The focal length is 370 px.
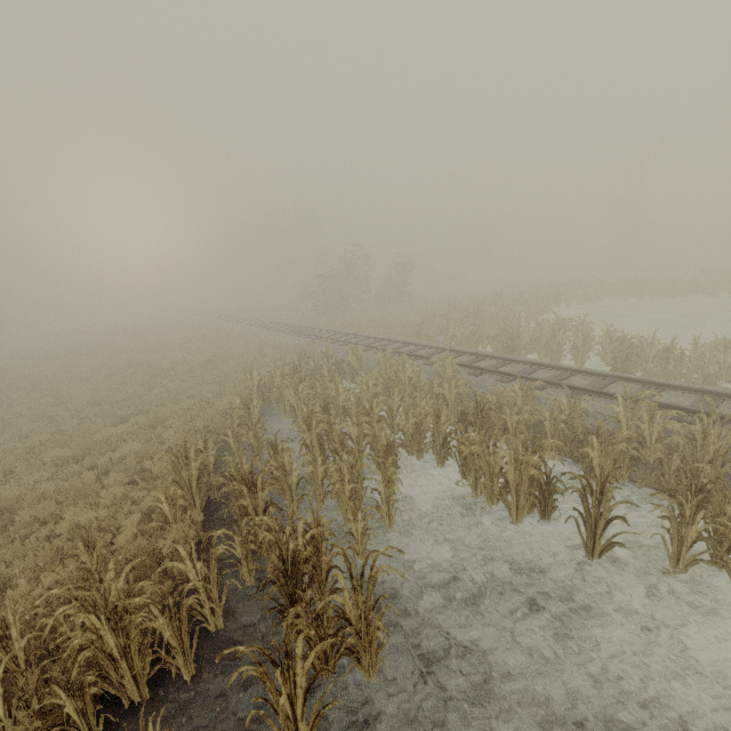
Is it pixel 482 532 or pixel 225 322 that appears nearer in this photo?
pixel 482 532

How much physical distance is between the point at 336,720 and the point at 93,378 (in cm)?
2430

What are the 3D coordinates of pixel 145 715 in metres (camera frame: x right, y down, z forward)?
(-2.71, 4.32, 4.51)

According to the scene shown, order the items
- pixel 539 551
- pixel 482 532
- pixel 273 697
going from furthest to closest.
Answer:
pixel 482 532
pixel 539 551
pixel 273 697

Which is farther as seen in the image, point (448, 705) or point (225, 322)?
point (225, 322)

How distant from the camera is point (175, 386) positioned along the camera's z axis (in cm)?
1744

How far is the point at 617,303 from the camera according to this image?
29.5 metres

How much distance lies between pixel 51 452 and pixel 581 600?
13884 millimetres

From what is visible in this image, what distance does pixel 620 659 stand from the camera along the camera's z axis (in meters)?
4.64

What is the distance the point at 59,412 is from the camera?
15203 mm

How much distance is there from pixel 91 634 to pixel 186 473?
12.1 ft

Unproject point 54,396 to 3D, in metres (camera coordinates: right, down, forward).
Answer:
(-16.38, 1.65, 19.23)

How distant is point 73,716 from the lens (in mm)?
3926

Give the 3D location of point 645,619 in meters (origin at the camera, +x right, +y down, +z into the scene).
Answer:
(3.91, 3.55, 5.10)

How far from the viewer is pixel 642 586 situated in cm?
560

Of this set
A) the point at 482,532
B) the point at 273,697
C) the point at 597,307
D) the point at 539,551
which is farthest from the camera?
the point at 597,307

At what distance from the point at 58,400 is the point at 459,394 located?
18438 mm

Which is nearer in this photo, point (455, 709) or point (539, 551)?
point (455, 709)

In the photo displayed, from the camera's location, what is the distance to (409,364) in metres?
13.9

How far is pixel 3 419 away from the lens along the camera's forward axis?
15.6m
